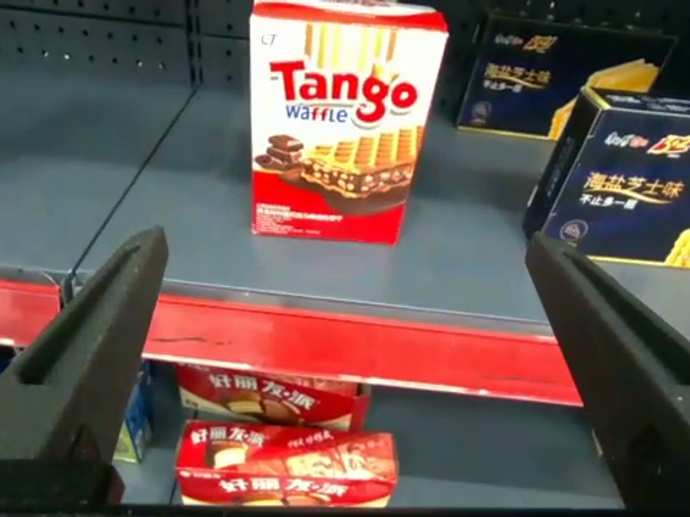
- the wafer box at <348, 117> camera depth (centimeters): 25.4
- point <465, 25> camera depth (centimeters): 44.4
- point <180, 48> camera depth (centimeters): 44.6
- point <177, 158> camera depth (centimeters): 36.7
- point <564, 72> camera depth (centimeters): 43.0
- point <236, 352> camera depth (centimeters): 26.9
